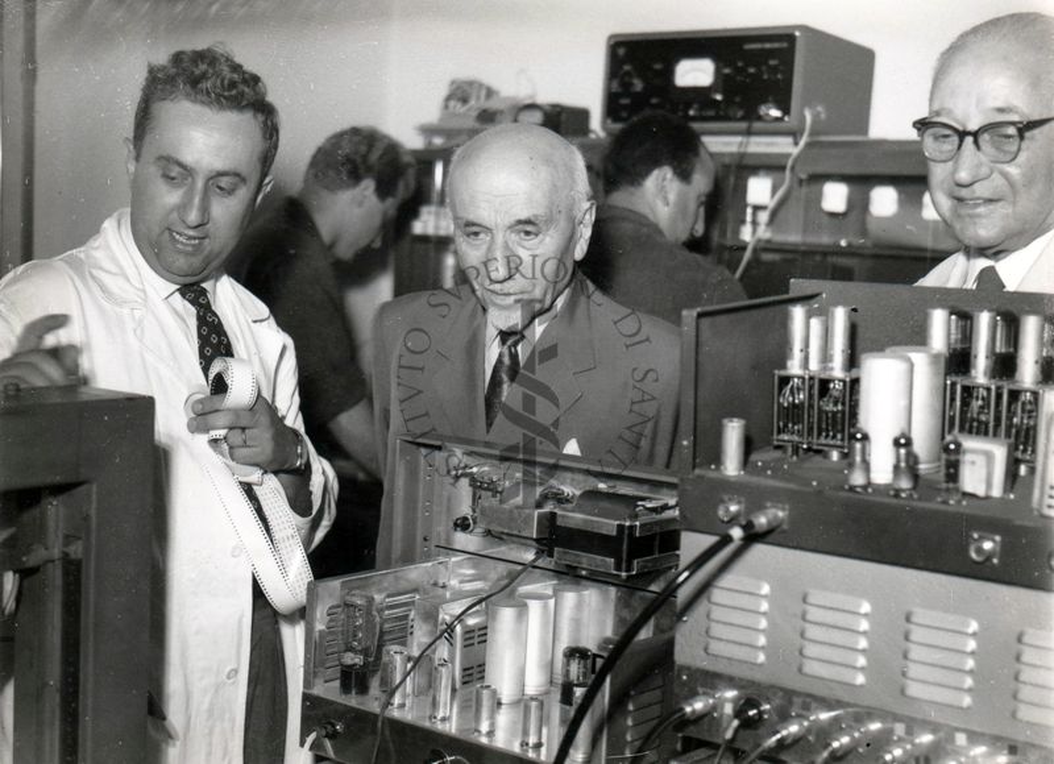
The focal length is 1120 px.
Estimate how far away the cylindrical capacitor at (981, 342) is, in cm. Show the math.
Endpoints: (985, 309), (980, 382)
Actual size ≈ 7.0 cm
Size in pixels = sqrt((985 - 980)^2 + (382 - 309)^2) = 73 px
Distance from the camera = focal length * actual size / size in pixels = 1120 * 7.0 / 73 = 107.4 cm
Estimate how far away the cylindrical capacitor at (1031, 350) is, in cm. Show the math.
Endpoints: (1032, 313), (1027, 387)
Actual size ≈ 6.9 cm
Size in pixels = sqrt((1032 - 1027)^2 + (387 - 313)^2) = 74 px
Distance from the camera = focal length * actual size / size in pixels = 1120 * 6.9 / 74 = 104.4 cm
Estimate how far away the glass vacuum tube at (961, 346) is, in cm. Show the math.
Endpoints: (961, 310), (957, 375)
Actual size ≈ 6.5 cm
Size in pixels = sqrt((961 - 957)^2 + (375 - 310)^2) = 65 px
Distance from the camera = focal length * actual size / size in pixels = 1120 * 6.5 / 65 = 112.0 cm
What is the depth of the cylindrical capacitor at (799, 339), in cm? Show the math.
Endpoints: (798, 303), (796, 374)
Actual size ≈ 7.2 cm
Size in pixels = sqrt((798 - 796)^2 + (374 - 303)^2) = 71 px
Distance from the camera = focal length * actual size / size in pixels = 1120 * 7.2 / 71 = 113.6 cm
